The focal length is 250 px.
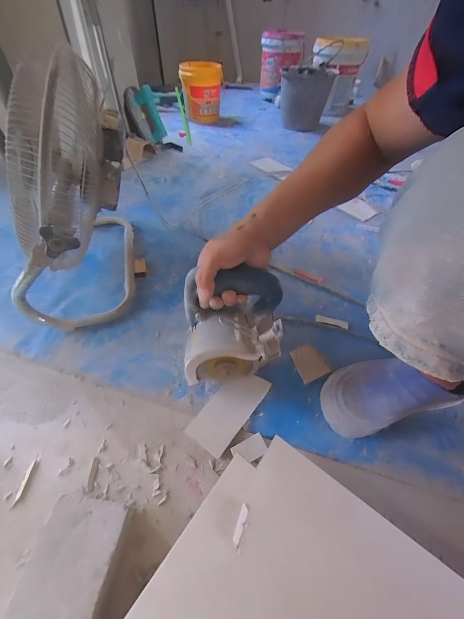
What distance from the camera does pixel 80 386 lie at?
0.461m

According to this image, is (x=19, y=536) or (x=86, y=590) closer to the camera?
(x=86, y=590)

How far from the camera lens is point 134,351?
51.6 centimetres

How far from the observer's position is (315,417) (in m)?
0.438

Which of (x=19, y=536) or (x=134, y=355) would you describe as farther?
(x=134, y=355)

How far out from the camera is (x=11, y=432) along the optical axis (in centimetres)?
40.0

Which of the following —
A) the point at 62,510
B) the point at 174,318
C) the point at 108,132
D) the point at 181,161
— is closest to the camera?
the point at 62,510

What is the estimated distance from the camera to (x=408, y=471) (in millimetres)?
386

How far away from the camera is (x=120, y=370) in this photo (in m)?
0.487

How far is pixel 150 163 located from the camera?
1.078m

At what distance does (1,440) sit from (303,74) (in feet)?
6.112

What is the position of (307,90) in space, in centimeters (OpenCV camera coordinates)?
(40.5, -117.3, 137.9)

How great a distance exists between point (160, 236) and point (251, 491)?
67.2cm

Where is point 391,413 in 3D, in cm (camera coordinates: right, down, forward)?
(24.8, 16.2, 38.8)

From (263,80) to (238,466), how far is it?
99.02 inches

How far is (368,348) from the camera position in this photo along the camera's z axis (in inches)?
20.65

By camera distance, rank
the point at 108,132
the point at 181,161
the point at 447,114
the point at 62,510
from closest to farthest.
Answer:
the point at 447,114 < the point at 62,510 < the point at 108,132 < the point at 181,161

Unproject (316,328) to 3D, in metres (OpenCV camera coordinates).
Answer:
(0.189, 0.044, 0.560)

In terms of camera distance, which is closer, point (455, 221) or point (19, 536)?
point (455, 221)

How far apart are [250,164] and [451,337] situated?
118.3 cm

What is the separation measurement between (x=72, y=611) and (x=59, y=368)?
1.156 ft

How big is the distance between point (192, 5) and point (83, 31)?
5.554 ft

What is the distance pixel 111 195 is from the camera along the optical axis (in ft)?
1.723
